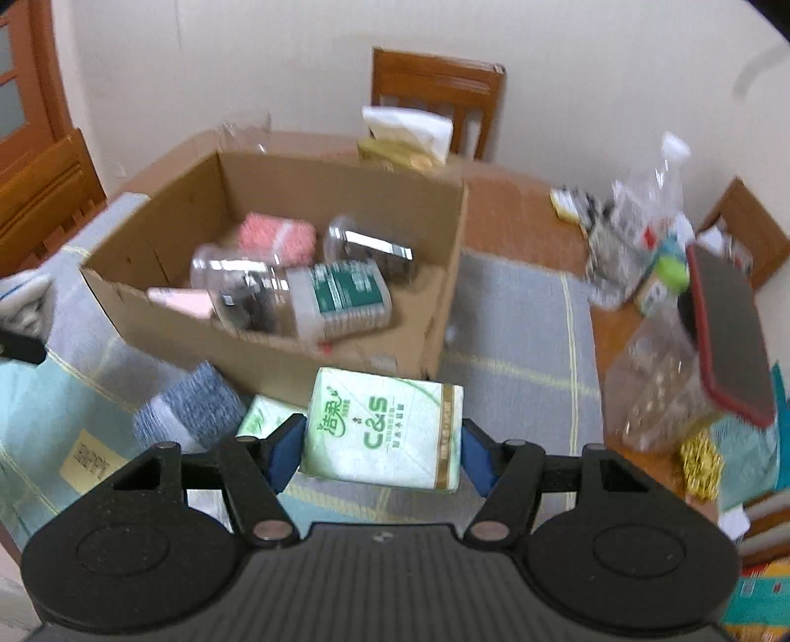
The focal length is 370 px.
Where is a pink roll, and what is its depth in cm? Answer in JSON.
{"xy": [277, 237], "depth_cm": 36.1}
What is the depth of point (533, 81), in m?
0.820
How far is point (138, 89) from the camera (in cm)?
105.8
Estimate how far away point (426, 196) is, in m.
0.334
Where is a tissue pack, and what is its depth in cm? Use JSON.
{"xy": [383, 432], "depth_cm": 11.9}
